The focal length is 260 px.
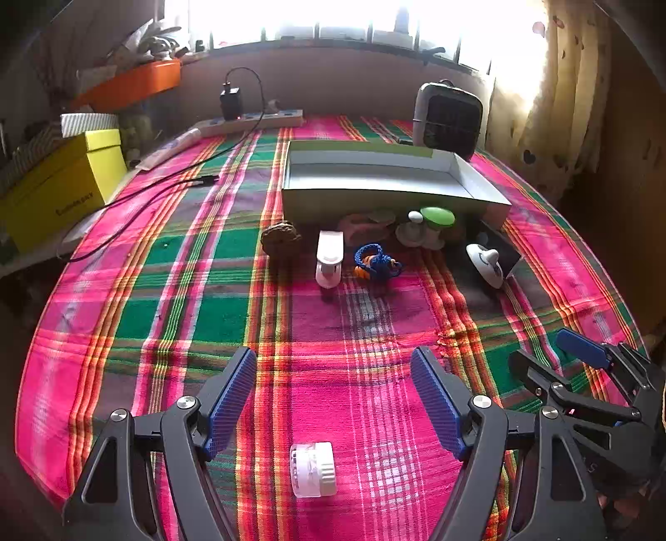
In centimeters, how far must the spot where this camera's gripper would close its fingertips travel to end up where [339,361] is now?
2.0

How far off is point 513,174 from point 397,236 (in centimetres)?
42.8

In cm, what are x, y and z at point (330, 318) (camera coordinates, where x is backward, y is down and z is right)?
(-16.7, 2.3, -0.2)

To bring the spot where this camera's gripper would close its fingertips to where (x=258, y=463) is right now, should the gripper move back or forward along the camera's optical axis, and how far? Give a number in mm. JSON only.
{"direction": "back", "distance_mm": 27}

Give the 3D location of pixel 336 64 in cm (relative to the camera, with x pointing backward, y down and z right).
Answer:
(-48.5, -56.5, 0.9)

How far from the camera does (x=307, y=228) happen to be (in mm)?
225

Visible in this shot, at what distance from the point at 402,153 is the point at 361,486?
14.40 inches

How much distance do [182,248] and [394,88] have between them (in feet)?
2.223

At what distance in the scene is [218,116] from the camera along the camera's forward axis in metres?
0.528

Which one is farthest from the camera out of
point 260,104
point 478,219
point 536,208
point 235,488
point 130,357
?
point 260,104

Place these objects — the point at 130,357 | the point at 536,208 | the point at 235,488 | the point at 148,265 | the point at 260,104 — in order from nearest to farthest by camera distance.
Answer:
1. the point at 235,488
2. the point at 130,357
3. the point at 148,265
4. the point at 536,208
5. the point at 260,104

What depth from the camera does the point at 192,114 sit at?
0.500m

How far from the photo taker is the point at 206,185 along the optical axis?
28.1 centimetres

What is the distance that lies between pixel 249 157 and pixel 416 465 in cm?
40.3

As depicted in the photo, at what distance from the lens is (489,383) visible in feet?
0.445

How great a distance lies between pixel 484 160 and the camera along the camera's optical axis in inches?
17.02

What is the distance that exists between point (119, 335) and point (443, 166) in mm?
436

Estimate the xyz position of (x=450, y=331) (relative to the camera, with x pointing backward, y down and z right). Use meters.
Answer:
(-0.163, 0.033, 0.081)

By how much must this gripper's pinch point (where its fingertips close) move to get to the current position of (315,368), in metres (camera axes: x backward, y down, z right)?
(-0.012, 0.014, -0.010)

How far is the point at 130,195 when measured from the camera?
0.900 ft

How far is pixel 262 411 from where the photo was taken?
12.3 centimetres

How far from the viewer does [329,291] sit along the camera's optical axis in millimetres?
180

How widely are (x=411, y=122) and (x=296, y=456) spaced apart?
742mm

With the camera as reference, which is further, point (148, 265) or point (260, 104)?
point (260, 104)

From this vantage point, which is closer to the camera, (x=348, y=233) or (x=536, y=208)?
(x=348, y=233)

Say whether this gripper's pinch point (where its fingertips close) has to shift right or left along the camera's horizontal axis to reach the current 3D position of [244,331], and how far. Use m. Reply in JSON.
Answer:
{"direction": "left", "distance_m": 0.057}

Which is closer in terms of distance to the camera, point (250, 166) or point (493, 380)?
point (493, 380)
